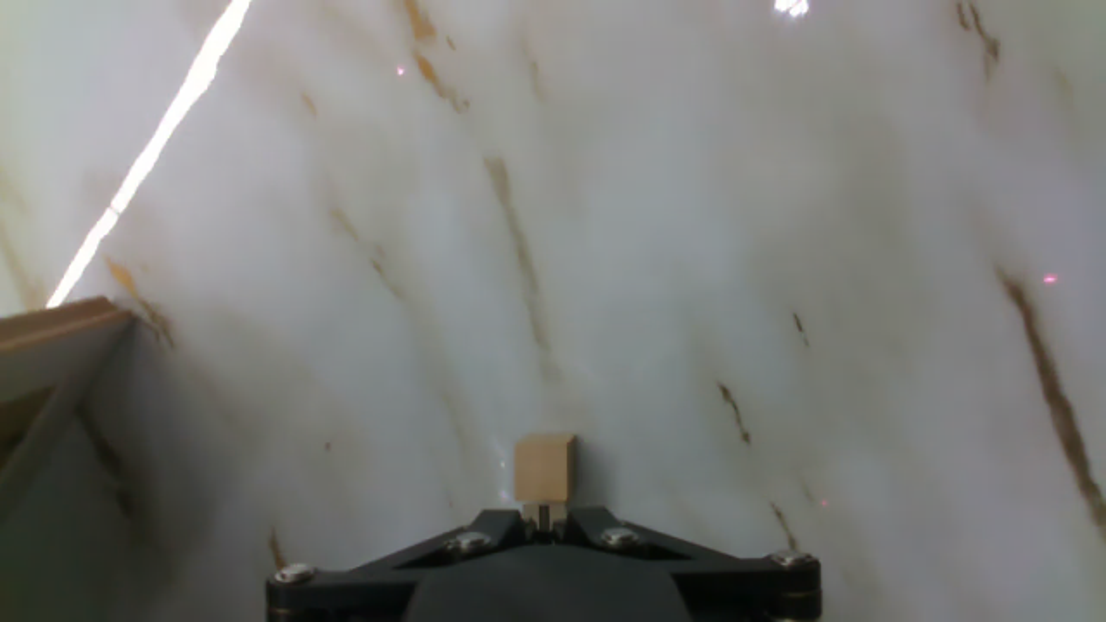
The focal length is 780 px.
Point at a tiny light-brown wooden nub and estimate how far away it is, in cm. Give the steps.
Pixel: (543, 451)
Edge pixels: (515, 469), (574, 469)
Size in the image = 574 - 515 = 59 px
Physical size ≈ 2.0 cm
Depth = focal length · physical size / size in the image = 780 · 2.0 / 59 = 26.4 cm
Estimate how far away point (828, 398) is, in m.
0.26
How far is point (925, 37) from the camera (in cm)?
25.7
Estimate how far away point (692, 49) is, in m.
0.27
